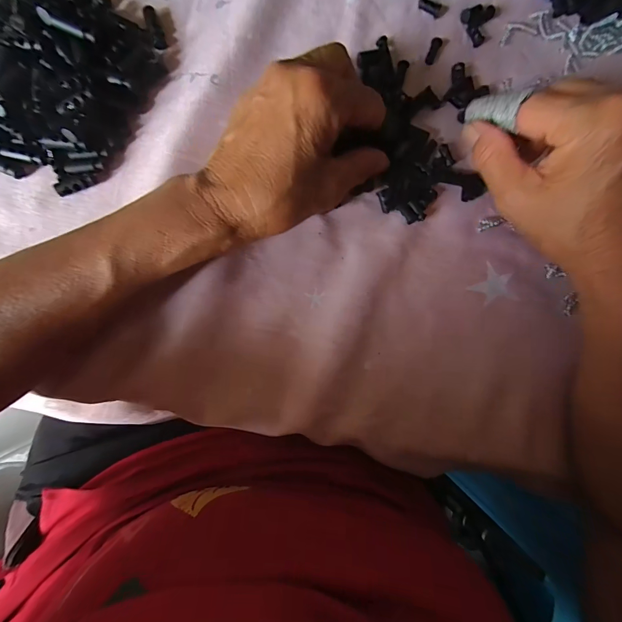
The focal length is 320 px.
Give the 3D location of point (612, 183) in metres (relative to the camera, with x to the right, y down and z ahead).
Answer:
(0.153, -0.064, 0.162)

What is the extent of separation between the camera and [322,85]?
15.7 centimetres

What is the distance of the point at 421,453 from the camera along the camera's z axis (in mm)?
240

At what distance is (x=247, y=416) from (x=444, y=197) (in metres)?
0.22

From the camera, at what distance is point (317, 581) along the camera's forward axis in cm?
16.0

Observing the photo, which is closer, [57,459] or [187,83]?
[187,83]

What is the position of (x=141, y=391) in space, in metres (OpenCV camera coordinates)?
(-0.112, 0.053, 0.211)

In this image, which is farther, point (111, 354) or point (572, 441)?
point (572, 441)

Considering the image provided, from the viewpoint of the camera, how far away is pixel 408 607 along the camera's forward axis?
0.518 ft

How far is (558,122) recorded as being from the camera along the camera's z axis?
0.546 ft

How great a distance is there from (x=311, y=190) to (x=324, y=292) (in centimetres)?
7.6

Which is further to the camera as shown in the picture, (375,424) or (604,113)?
(375,424)

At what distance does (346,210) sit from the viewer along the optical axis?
23.2 cm

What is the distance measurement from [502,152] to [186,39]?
0.23m

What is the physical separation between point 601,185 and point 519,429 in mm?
170

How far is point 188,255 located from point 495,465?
261 mm

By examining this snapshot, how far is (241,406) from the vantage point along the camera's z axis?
8.82 inches

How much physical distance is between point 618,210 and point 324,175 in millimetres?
157

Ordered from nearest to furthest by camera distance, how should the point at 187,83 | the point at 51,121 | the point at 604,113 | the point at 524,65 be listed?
the point at 604,113
the point at 51,121
the point at 187,83
the point at 524,65

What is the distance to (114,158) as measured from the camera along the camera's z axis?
8.52 inches

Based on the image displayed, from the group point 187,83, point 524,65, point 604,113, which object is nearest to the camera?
point 604,113

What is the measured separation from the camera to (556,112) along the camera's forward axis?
0.17 m

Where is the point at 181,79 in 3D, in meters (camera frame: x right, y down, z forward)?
(-0.090, -0.162, 0.222)
